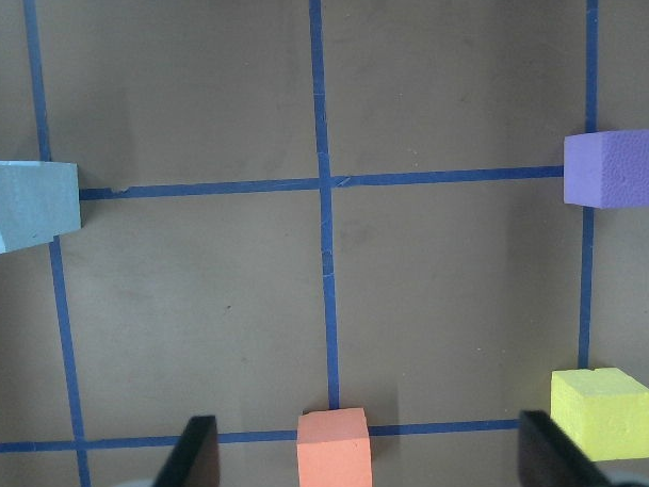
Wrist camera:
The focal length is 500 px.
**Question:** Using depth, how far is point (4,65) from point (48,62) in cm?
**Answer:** around 3.8 centimeters

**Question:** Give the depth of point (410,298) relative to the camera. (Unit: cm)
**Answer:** around 45.5 centimeters

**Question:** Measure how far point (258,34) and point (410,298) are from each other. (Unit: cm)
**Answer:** around 26.8 centimeters

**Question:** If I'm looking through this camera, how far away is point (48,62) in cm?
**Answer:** around 42.6 centimeters

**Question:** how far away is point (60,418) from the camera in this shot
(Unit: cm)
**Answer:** around 47.1 centimeters

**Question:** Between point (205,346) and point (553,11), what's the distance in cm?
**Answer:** around 42.6 centimeters

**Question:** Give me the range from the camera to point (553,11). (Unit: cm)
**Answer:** around 42.0 centimeters

